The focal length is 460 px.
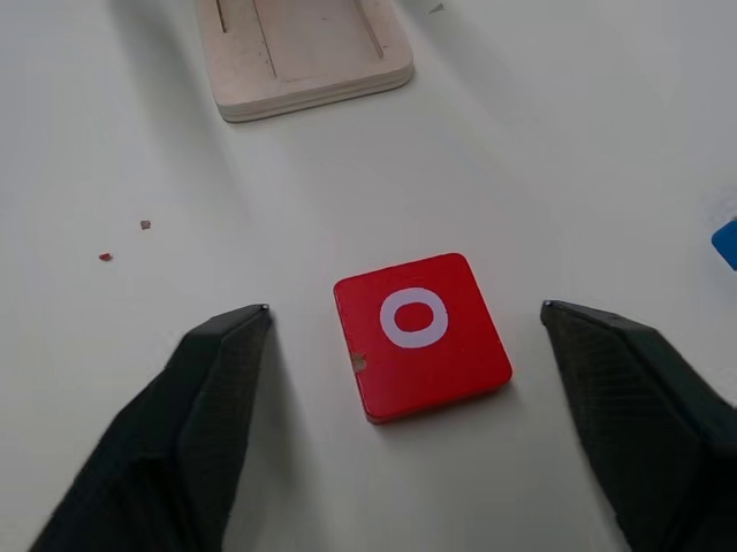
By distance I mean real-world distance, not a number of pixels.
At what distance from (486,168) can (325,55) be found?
0.062 m

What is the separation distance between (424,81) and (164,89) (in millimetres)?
81

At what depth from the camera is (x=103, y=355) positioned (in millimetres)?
105

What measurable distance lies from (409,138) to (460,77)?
3.1 centimetres

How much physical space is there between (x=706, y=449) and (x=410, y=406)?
49mm

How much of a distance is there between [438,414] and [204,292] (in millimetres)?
62

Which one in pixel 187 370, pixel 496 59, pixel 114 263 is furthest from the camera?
pixel 496 59

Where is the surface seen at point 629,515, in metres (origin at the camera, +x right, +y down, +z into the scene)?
(0.043, 0.038, 0.072)

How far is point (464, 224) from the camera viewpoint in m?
0.120

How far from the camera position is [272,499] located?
0.301ft

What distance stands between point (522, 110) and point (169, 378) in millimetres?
125

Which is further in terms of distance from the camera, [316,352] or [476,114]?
[476,114]

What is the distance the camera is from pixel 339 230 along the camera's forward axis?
0.390ft

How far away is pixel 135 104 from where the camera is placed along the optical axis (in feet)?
0.451

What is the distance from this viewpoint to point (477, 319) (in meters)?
0.100

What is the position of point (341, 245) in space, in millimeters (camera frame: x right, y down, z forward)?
(-6, -8, 117)

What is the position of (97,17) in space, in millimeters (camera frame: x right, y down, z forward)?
(-91, -88, 153)

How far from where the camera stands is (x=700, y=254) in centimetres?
11.9

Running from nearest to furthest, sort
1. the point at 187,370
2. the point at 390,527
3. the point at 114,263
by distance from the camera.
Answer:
the point at 187,370 < the point at 390,527 < the point at 114,263

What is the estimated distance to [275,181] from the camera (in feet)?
0.415

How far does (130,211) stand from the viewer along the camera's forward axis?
0.122 m

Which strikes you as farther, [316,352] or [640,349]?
[316,352]

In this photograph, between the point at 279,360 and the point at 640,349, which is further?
the point at 279,360
